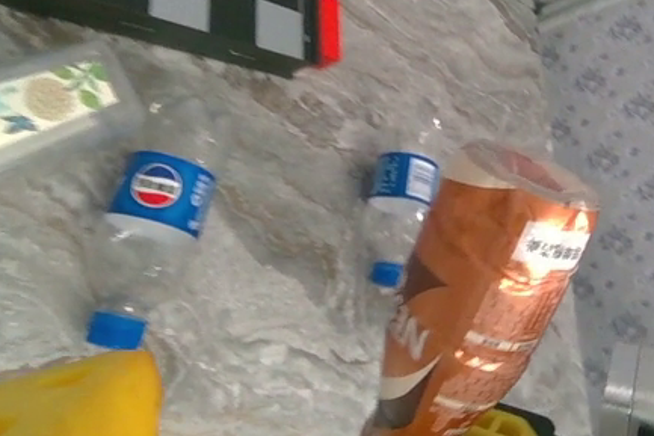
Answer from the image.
Input: Distance the end effector must still advance to draw even with the blue label seen at (166, 189)?
Output: about 0.238m
Input: On which side, left or right, of the fingers is the blue label seen at (166, 189)?
Output: left
Input: State the lateral offset of the blue-labelled bottle seen at (139, 252) with respect to the gripper tips.
Output: left 0.160m
Input: Give the depth of the blue-labelled bottle seen at (139, 252) relative to the camera.
Output: about 0.341m
